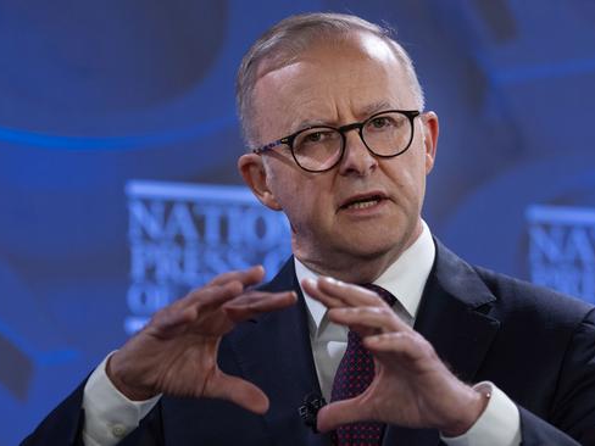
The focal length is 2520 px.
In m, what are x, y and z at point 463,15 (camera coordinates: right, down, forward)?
(0.53, -0.66, 7.97)

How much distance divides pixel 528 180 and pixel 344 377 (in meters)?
3.45

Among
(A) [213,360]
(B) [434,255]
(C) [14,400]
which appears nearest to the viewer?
(A) [213,360]

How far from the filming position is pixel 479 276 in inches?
195

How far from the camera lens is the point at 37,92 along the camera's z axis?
735cm

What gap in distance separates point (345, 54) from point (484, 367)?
0.70 m

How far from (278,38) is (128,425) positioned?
0.99 m

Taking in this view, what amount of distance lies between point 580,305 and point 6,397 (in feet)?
8.89

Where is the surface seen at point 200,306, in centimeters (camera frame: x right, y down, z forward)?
(-15, 13, 382)

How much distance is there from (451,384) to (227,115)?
4.04 m

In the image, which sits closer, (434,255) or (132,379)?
(132,379)

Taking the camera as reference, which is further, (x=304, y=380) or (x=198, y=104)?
(x=198, y=104)

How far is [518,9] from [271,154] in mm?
3242

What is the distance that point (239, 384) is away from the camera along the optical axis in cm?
399

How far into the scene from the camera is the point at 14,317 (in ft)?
23.0

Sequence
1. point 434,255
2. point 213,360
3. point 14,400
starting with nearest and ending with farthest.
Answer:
point 213,360
point 434,255
point 14,400

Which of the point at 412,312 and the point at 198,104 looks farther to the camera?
the point at 198,104

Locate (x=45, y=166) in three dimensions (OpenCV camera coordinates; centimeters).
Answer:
(-73, -16, 728)

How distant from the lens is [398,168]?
4.67 m

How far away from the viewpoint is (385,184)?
4.62m

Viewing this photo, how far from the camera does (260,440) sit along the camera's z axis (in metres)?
4.57

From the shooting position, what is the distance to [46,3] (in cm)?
745

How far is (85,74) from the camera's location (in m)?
7.44
